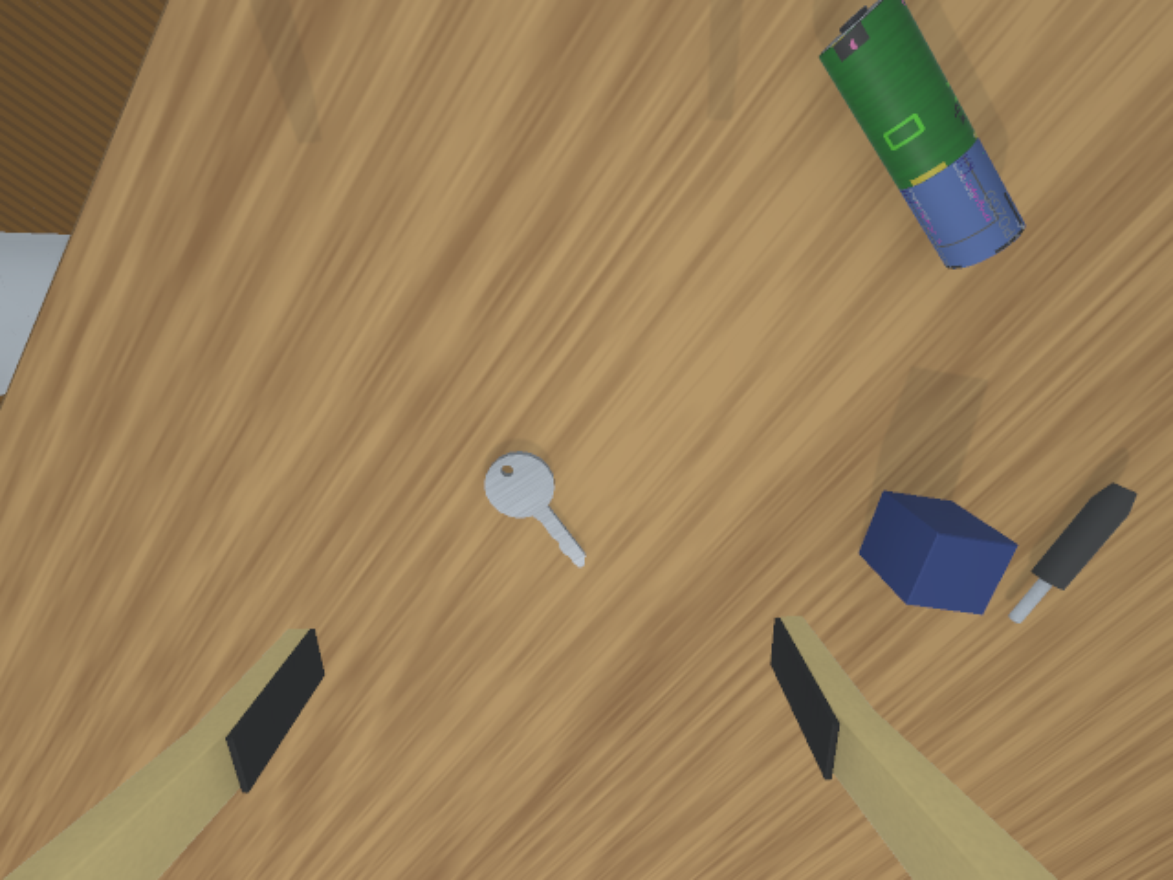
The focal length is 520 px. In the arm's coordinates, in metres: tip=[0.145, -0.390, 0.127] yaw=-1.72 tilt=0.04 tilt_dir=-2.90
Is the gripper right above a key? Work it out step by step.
Key: pixel (530, 495)
Going straight down, the gripper lands at: (557, 493)
Offset right in the image ≈ -0.008 m
Offset up in the image ≈ 0.001 m
Image right, in the arm's axes = (cos(yaw), sin(yaw)) = (cos(-1.72), sin(-1.72)) = (-0.149, -0.989)
Image up, in the arm's axes = (-sin(yaw), cos(yaw)) = (0.989, -0.149)
Move = offset right · image right + offset up · image up = -0.008 · (-0.149, -0.989) + 0.001 · (0.989, -0.149) = (0.002, 0.008) m
Goal = tip + move = (0.145, -0.390) + (0.002, 0.008) = (0.147, -0.382) m
Distance to move = √(0.002² + 0.008²) = 0.008 m
Lined up (within 0.02 m)? 0.008 < 0.02, so yes
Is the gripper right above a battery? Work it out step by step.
Battery: pixel (922, 134)
Going straight down, the gripper lands at: (557, 493)
Offset right in the image ≈ 0.092 m
Offset up in the image ≈ 0.097 m
Image right, in the arm's axes = (cos(yaw), sin(yaw)) = (cos(-1.72), sin(-1.72)) = (-0.149, -0.989)
Image up, in the arm's axes = (-sin(yaw), cos(yaw)) = (0.989, -0.149)
Move = offset right · image right + offset up · image up = 0.092 · (-0.149, -0.989) + 0.097 · (0.989, -0.149) = (0.082, -0.105) m
Goal = tip + move = (0.145, -0.390) + (0.082, -0.105) = (0.227, -0.495) m
Distance to move = √(0.082² + (-0.105)²) = 0.133 m
Lined up (within 0.02 m)? 0.133 ≥ 0.02, so no
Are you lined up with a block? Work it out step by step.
Block: pixel (935, 552)
Going straight down, the gripper lands at: (557, 493)
Offset right in the image ≈ 0.108 m
Offset up in the image ≈ -0.009 m
Image right, in the arm's axes = (cos(yaw), sin(yaw)) = (cos(-1.72), sin(-1.72)) = (-0.149, -0.989)
Image up, in the arm's axes = (-sin(yaw), cos(yaw)) = (0.989, -0.149)
Move = offset right · image right + offset up · image up = 0.108 · (-0.149, -0.989) + (-0.009) · (0.989, -0.149) = (-0.025, -0.105) m
Goal = tip + move = (0.145, -0.390) + (-0.025, -0.105) = (0.120, -0.495) m
Distance to move = √((-0.025)² + (-0.105)²) = 0.108 m
Lined up (within 0.02 m)? 0.108 ≥ 0.02, so no
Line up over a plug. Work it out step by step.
Plug: pixel (1076, 545)
Going straight down, the gripper lands at: (557, 493)
Offset right in the image ≈ 0.170 m
Offset up in the image ≈ -0.022 m
Image right, in the arm's axes = (cos(yaw), sin(yaw)) = (cos(-1.72), sin(-1.72)) = (-0.149, -0.989)
Image up, in the arm's axes = (-sin(yaw), cos(yaw)) = (0.989, -0.149)
Move = offset right · image right + offset up · image up = 0.170 · (-0.149, -0.989) + (-0.022) · (0.989, -0.149) = (-0.047, -0.165) m
Goal = tip + move = (0.145, -0.390) + (-0.047, -0.165) = (0.098, -0.555) m
Distance to move = √((-0.047)² + (-0.165)²) = 0.172 m
Lined up already (within 0.02 m)? 0.172 ≥ 0.02, so no
